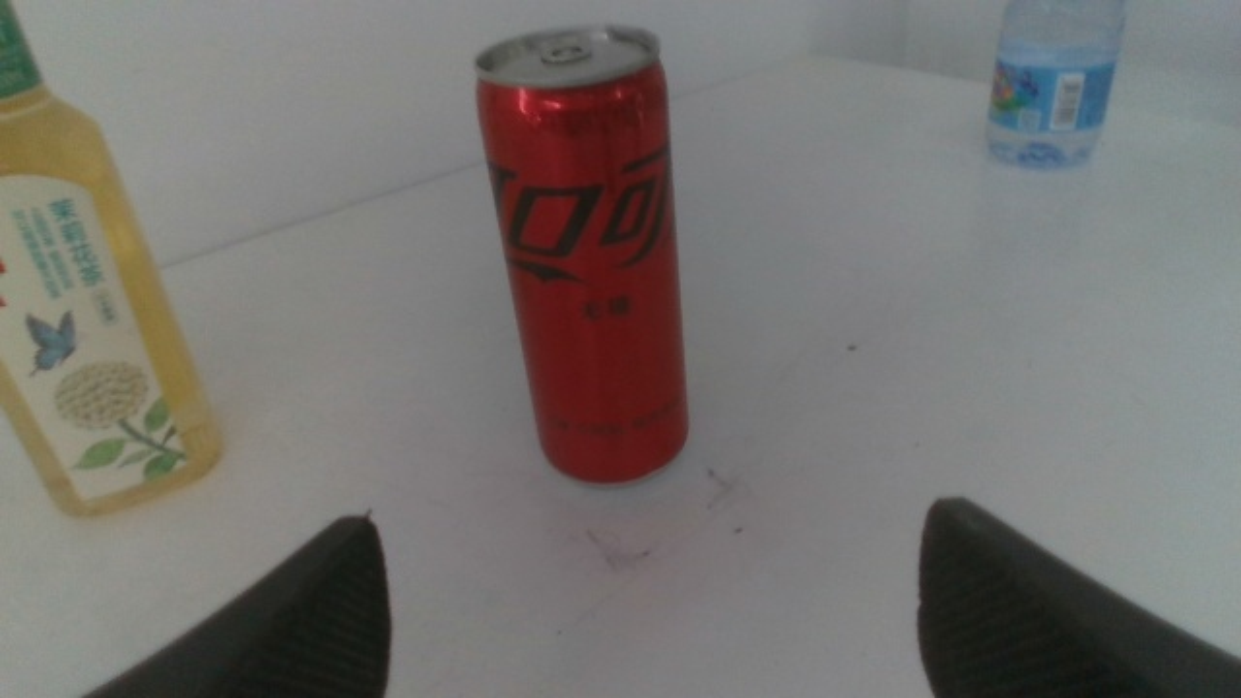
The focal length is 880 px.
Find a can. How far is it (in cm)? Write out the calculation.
Location: (590, 253)
Endpoints: (507, 266), (676, 244)
Size in pixels = √((676 − 507)² + (266 − 244)²) = 170 px
Physical size ≈ 5.3 cm
Distance = focal length × physical size / size in pixels = 880 × 5.3 / 170 = 27.4 cm
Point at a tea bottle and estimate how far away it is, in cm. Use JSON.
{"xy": [88, 332], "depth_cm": 29.8}
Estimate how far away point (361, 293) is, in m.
0.466
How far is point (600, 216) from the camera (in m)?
0.249
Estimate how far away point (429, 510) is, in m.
0.315
